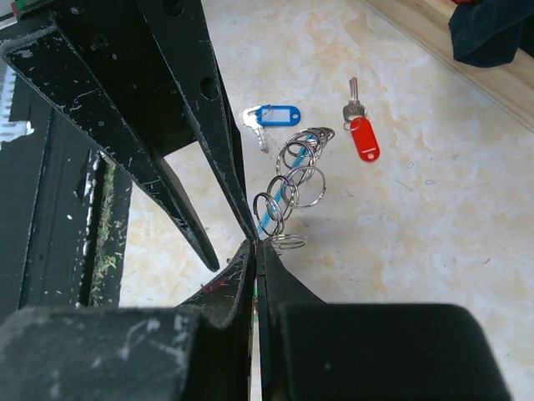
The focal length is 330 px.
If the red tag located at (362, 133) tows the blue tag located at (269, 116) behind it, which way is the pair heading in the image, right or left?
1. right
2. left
1
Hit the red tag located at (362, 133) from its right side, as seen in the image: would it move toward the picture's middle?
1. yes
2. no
1
